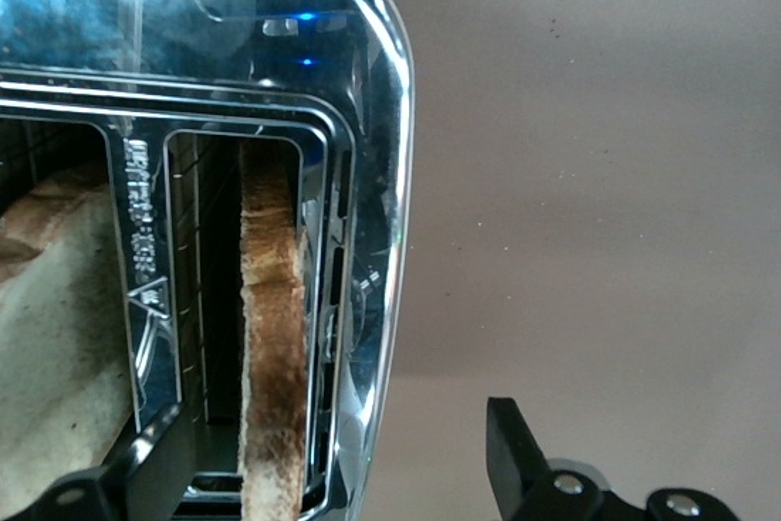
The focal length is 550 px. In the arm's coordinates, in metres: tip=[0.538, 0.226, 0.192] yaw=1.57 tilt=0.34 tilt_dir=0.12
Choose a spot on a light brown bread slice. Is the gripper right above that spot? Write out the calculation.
Light brown bread slice: pixel (273, 422)
Where the gripper would land: (342, 376)
Offset right in the picture ≈ -0.017 m
Offset up in the picture ≈ 0.018 m (as if seen from straight overhead; perspective puts the point's pixel below the landing spot)
Picture right, in the arm's axes = (cos(yaw), sin(yaw)) = (cos(1.57), sin(1.57)) = (0.001, 1.000)
Picture up, in the arm's axes = (-sin(yaw), cos(yaw)) = (-1.000, 0.001)
Move = offset right × picture right + offset up × picture up = -0.017 × (0.001, 1.000) + 0.018 × (-1.000, 0.001) = (-0.018, -0.017) m
Target = tip + move = (0.538, 0.226) + (-0.018, -0.017) = (0.520, 0.209) m
Length of the move = √((-0.018)² + (-0.017)²) = 0.025 m
Lined up (within 0.02 m)? 0.025 ≥ 0.02, so no
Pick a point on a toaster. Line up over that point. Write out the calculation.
Toaster: pixel (137, 29)
Where the gripper would land: (342, 376)
Offset right in the picture ≈ -0.045 m
Offset up in the picture ≈ 0.111 m
Picture right, in the arm's axes = (cos(yaw), sin(yaw)) = (cos(1.57), sin(1.57)) = (0.001, 1.000)
Picture up, in the arm's axes = (-sin(yaw), cos(yaw)) = (-1.000, 0.001)
Move = offset right × picture right + offset up × picture up = -0.045 × (0.001, 1.000) + 0.111 × (-1.000, 0.001) = (-0.111, -0.045) m
Target = tip + move = (0.538, 0.226) + (-0.111, -0.045) = (0.427, 0.181) m
Length of the move = √((-0.111)² + (-0.045)²) = 0.120 m
Lined up already (within 0.02 m)? 0.120 ≥ 0.02, so no
